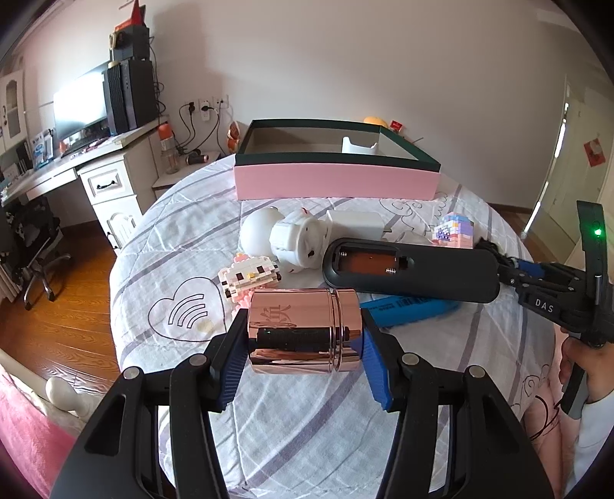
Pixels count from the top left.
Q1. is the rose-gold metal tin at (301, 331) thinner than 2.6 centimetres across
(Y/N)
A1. N.

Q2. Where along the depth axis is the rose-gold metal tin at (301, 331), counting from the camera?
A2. Its depth is about 0.097 metres.

